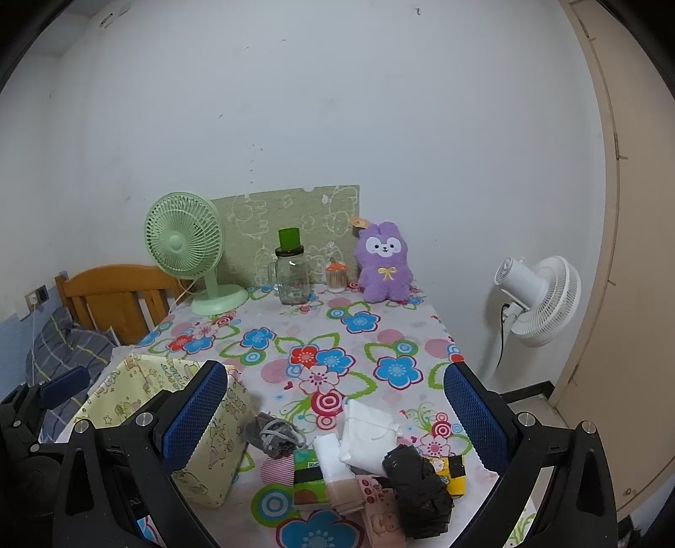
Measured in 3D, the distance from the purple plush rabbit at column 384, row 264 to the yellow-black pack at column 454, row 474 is 502 mm.
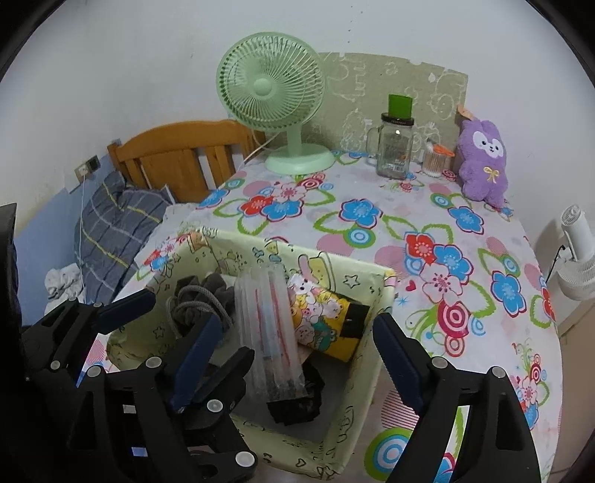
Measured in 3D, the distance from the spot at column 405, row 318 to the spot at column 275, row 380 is 171 mm.
